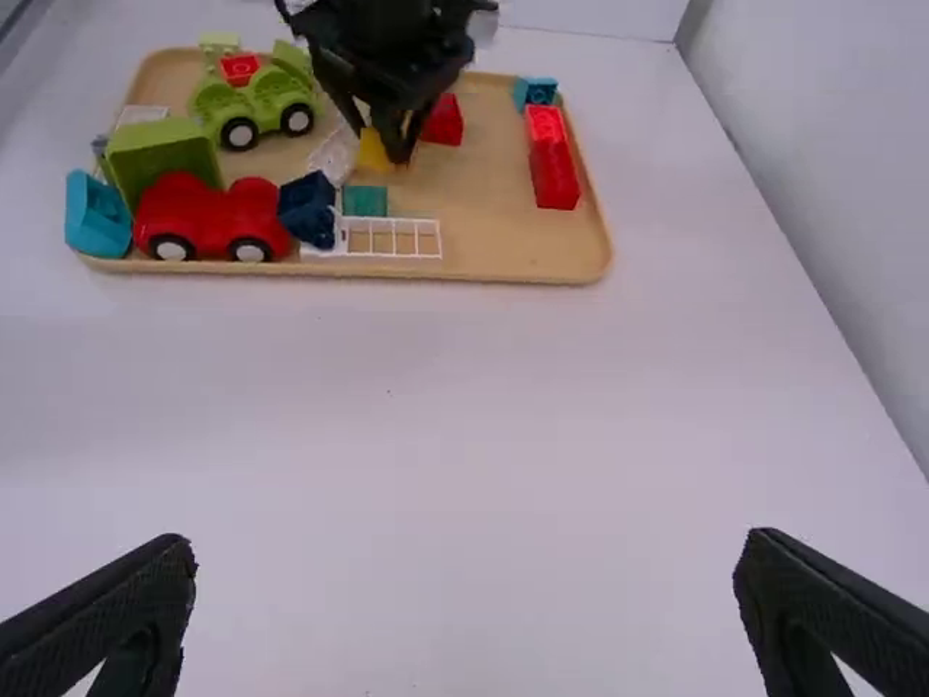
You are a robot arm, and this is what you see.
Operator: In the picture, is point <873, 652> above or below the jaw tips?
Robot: below
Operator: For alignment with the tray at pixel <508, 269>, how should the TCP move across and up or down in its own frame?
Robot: 2.9 cm right and 5.4 cm down
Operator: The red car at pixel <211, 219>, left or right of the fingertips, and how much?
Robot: 16.5 cm left
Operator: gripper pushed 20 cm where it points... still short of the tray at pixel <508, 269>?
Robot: yes
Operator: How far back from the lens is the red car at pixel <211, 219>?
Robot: 36.1 cm
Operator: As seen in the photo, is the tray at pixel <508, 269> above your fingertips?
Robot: yes
